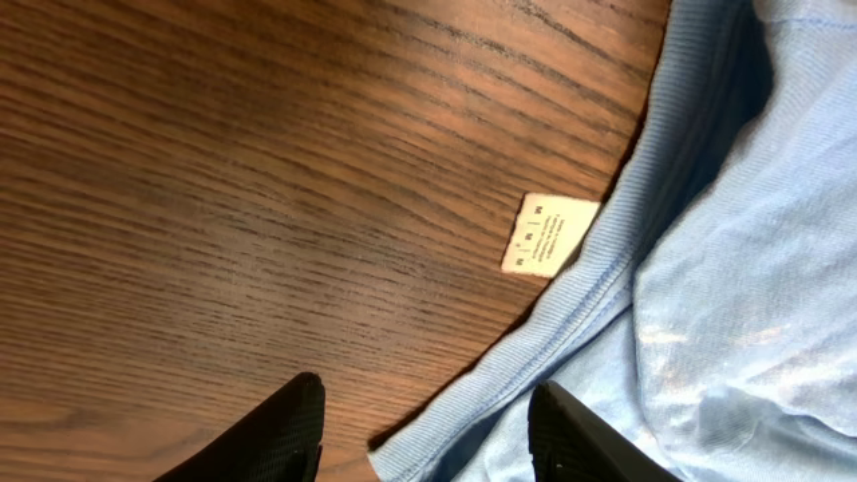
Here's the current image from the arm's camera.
(1) What's the forward offset of the blue fabric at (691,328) from the fingertips along the tool axis? Roughly is fine.
Solution: 5 cm
(2) Relative to my fingertips, how far to the side is the blue fabric? Roughly is fine.
Solution: 9 cm right
